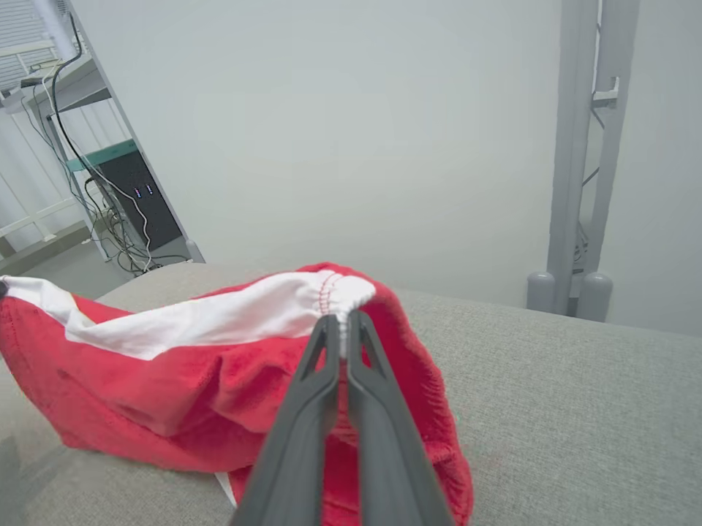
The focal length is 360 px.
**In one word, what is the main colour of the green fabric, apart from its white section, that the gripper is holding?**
Red

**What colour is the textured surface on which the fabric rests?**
The textured surface is grey.

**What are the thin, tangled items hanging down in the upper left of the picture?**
They are cables.

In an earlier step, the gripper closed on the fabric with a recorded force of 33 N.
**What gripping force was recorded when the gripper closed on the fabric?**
The recorded gripping force was 33 N.

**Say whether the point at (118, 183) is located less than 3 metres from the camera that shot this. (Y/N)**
Y

